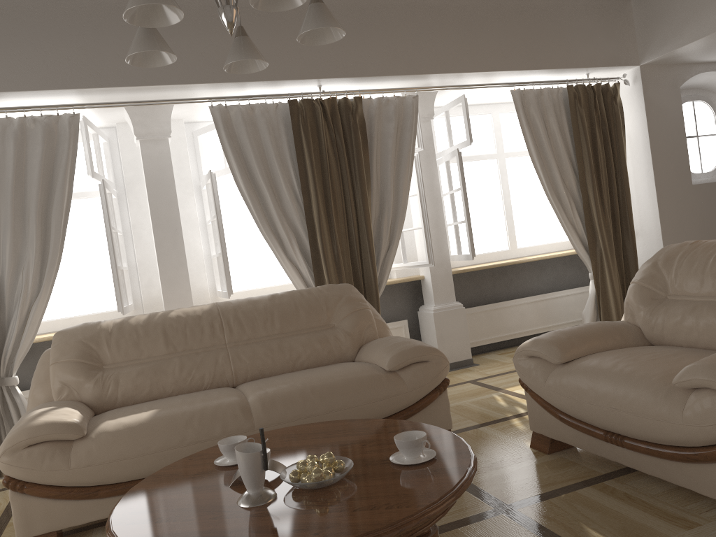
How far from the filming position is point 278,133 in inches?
172

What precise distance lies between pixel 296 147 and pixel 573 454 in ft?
8.77

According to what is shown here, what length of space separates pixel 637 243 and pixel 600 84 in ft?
4.71

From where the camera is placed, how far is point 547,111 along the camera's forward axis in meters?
5.14

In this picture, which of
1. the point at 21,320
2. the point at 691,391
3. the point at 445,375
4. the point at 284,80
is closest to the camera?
the point at 691,391

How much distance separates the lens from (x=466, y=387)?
4.46 meters

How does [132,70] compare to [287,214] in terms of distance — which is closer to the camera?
[132,70]

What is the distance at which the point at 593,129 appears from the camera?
5186mm

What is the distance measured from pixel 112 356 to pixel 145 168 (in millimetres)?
1650

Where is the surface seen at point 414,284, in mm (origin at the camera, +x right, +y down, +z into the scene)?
(498, 139, 5484)

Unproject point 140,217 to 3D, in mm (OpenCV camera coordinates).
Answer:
(-1664, -387, 4736)

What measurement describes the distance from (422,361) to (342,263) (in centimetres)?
140

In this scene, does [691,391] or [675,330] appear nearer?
[691,391]

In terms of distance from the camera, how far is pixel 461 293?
564 cm

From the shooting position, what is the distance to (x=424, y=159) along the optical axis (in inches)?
203

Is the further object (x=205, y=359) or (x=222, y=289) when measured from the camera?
(x=222, y=289)

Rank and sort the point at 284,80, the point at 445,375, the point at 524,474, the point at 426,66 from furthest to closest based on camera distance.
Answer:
the point at 426,66 > the point at 284,80 > the point at 445,375 > the point at 524,474

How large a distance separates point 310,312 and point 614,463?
178 centimetres

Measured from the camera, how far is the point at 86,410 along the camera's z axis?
3.00 meters

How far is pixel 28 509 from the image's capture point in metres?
2.60

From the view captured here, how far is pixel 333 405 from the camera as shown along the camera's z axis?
300 centimetres

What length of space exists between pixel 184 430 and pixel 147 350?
71cm

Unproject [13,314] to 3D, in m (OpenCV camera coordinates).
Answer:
(-2.11, 0.28, 3.81)
